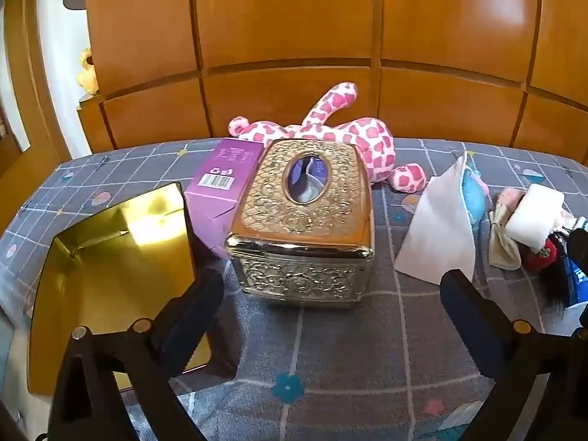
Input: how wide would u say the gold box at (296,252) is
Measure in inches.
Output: 4.5 inches
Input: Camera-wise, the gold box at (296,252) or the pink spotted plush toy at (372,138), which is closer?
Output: the gold box
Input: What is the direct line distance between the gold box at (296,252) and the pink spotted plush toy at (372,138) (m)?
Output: 0.188 metres
